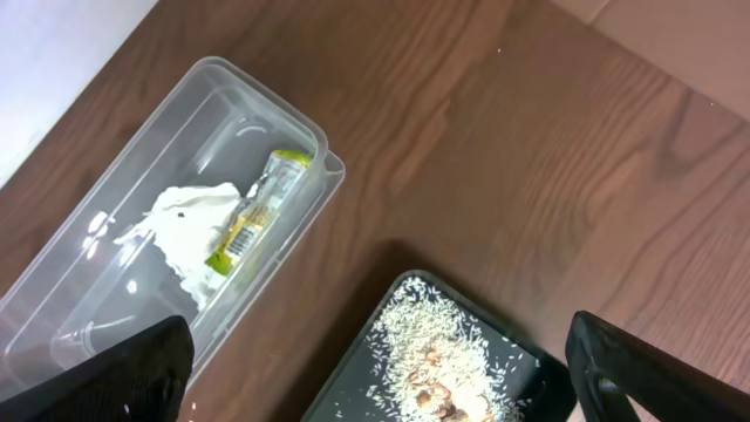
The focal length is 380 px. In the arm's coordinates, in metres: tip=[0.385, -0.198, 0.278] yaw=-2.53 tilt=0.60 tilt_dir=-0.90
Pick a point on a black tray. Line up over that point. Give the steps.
Black tray: at (537, 381)
Going straight down, the gripper lands at: (384, 293)
Offset right in the picture ≈ 0.146 m
Offset up in the picture ≈ -0.082 m
Picture right, in the arm's axes = (cos(yaw), sin(yaw)) = (cos(-2.53), sin(-2.53)) = (-0.819, -0.574)
Picture up, in the arm's axes = (-sin(yaw), cos(yaw)) = (0.574, -0.819)
Move = offset right * picture right + offset up * picture up = 0.146 * (-0.819, -0.574) + (-0.082) * (0.574, -0.819) = (-0.167, -0.017) m
New position = tip + move = (0.385, -0.198) + (-0.167, -0.017) = (0.218, -0.215) m
Distance to move = sqrt((-0.167)^2 + (-0.017)^2) = 0.168 m
Already lined up (within 0.02 m)? 0.168 >= 0.02, so no
